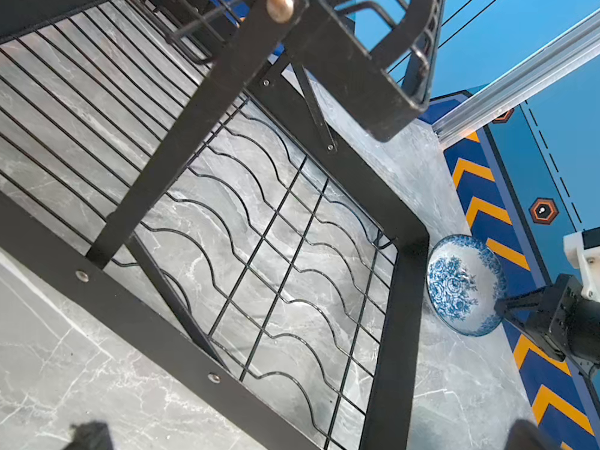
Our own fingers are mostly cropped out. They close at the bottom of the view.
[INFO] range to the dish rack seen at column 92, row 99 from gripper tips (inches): 13.1
